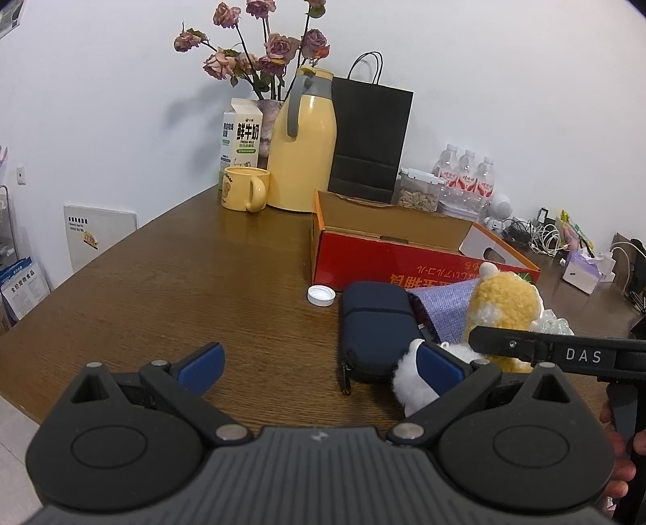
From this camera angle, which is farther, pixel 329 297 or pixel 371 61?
pixel 371 61

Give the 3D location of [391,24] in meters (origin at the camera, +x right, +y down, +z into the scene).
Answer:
(0.198, -0.691, 0.623)

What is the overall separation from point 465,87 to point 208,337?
90.1 centimetres

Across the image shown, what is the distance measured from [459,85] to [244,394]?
91.4cm

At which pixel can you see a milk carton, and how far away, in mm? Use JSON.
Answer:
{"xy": [241, 135], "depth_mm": 628}

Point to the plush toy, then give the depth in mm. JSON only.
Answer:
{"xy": [501, 307], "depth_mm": 187}

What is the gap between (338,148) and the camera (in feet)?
2.307

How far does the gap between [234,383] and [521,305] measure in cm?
21.8

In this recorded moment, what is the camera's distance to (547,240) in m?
0.768

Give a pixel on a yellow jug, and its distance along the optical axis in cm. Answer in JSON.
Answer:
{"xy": [303, 150], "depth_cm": 57.1}

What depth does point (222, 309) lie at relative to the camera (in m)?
0.287

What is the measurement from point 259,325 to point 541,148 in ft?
3.318

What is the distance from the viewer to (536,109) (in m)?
0.679

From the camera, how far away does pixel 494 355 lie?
6.54 inches

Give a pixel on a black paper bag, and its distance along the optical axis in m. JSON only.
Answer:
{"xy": [370, 133], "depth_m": 0.680}

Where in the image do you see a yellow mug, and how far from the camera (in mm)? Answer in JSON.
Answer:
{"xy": [244, 189], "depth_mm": 552}

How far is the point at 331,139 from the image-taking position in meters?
0.593

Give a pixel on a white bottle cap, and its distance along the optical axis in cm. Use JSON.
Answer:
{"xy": [321, 295], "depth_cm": 32.5}

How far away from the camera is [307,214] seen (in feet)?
2.075

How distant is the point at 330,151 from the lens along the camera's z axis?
611 millimetres

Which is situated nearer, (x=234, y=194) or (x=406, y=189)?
(x=234, y=194)

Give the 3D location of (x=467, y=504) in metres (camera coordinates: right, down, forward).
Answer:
(0.025, 0.040, 0.036)

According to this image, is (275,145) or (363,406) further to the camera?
(275,145)
